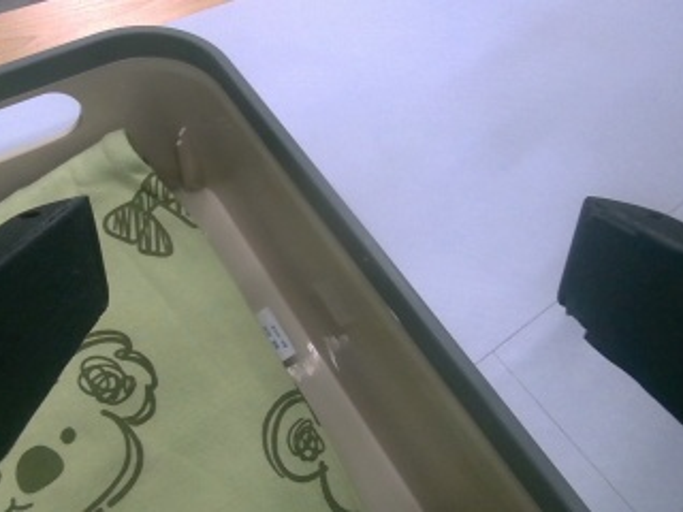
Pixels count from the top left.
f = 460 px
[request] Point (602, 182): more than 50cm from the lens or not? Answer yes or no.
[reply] No
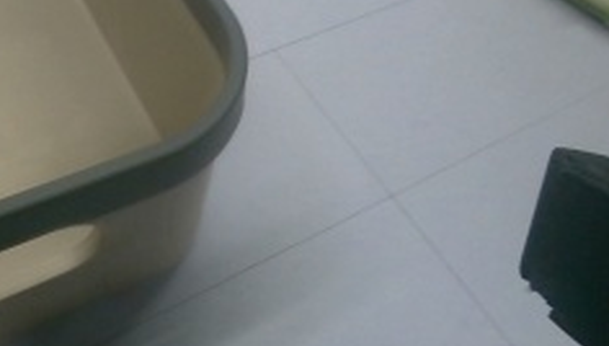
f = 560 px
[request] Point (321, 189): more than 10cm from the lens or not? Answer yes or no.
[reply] Yes
